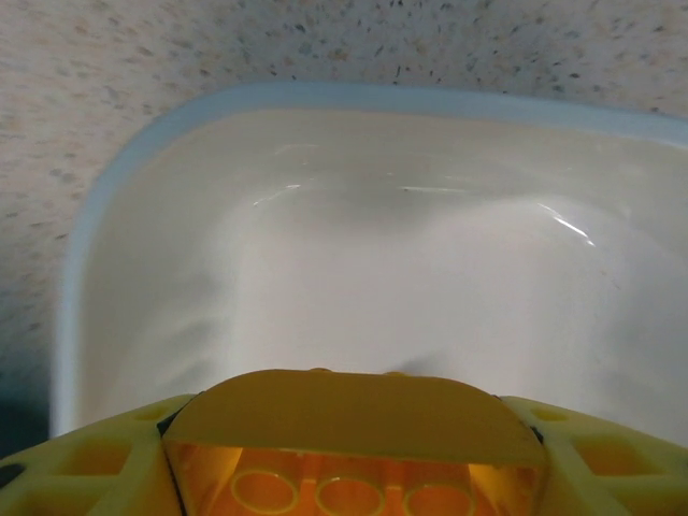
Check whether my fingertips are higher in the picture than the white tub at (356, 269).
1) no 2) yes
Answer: 1
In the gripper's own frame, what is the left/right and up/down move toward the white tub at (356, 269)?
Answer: Right by 0.2 centimetres / up by 0.5 centimetres.
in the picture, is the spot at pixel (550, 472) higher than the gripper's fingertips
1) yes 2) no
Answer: 2
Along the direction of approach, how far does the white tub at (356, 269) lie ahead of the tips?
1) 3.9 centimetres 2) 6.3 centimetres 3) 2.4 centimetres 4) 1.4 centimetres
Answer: 2
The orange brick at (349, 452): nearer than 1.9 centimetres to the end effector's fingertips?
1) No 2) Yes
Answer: 1
